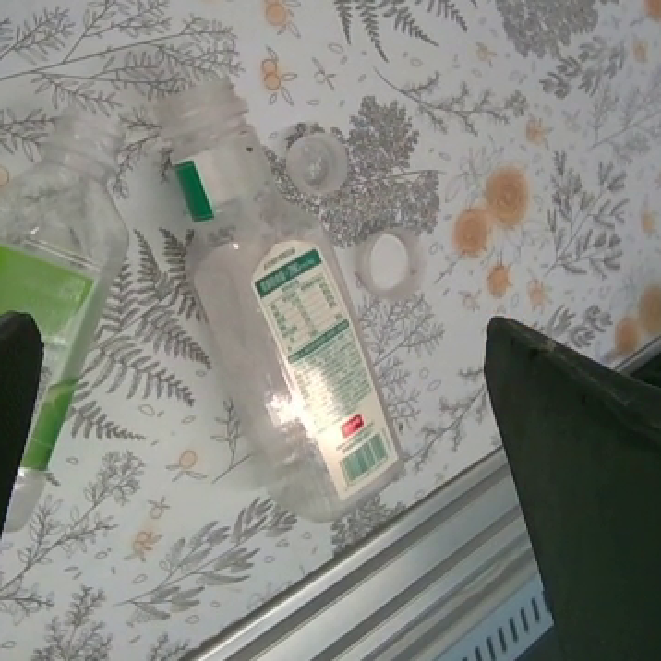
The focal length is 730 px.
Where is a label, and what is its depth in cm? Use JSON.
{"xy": [307, 318], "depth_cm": 31.8}
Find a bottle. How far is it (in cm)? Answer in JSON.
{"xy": [263, 264], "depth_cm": 30.9}
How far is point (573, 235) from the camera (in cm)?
50.3
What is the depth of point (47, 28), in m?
0.324
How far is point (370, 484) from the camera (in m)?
0.327
